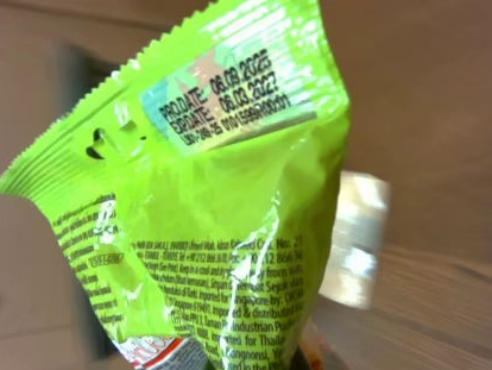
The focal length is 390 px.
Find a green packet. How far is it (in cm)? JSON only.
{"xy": [180, 177], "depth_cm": 8.5}
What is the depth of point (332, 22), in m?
0.41
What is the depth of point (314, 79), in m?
0.07
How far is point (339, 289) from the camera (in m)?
0.45
